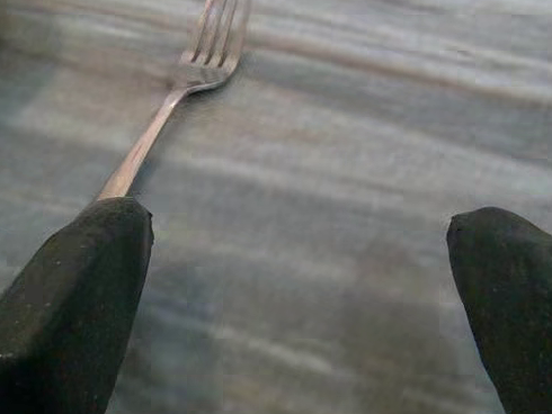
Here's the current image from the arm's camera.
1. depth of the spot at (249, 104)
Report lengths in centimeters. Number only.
16.4
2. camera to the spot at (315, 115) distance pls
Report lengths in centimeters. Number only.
16.2
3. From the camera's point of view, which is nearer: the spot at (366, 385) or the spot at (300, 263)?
spot at (366, 385)
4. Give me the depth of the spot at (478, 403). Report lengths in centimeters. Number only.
9.6
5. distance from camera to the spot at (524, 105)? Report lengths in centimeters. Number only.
17.4
